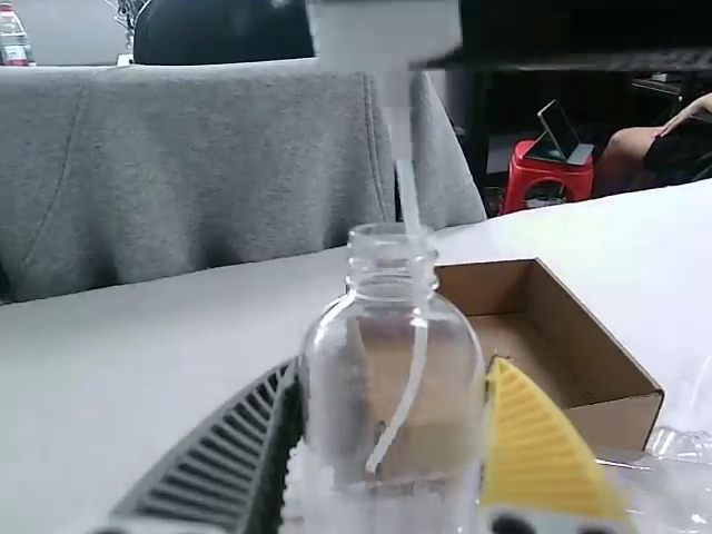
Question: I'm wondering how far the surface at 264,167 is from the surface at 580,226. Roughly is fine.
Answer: 35 cm.

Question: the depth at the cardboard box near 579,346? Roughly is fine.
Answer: 34 cm.

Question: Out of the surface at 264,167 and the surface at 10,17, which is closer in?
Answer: The surface at 264,167.

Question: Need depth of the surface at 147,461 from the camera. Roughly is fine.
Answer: 31 cm.

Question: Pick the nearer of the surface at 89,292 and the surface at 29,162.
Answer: The surface at 29,162.

